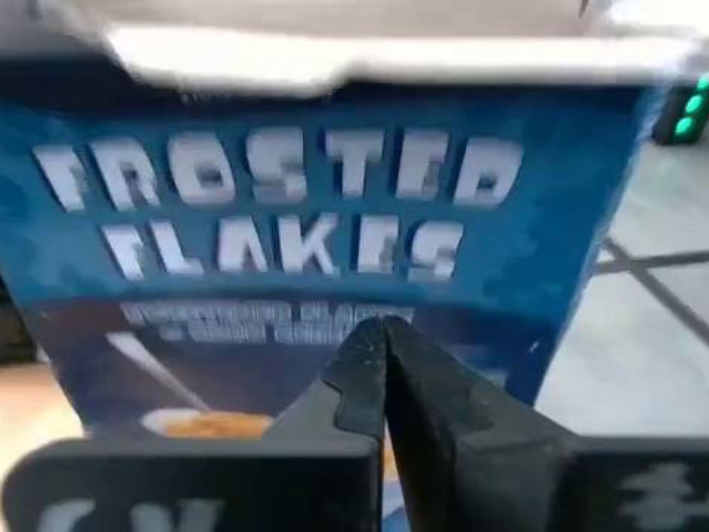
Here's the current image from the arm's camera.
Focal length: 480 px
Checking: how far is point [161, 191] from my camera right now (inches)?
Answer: 4.7 inches, roughly.
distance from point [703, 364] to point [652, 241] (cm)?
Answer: It comes to 65.8 centimeters.
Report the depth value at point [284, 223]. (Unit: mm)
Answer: That's 126 millimeters.
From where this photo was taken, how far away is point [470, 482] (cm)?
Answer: About 5.6 centimeters.
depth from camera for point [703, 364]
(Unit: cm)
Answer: That's 148.1 centimeters.
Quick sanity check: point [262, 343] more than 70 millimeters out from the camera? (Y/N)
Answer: Y
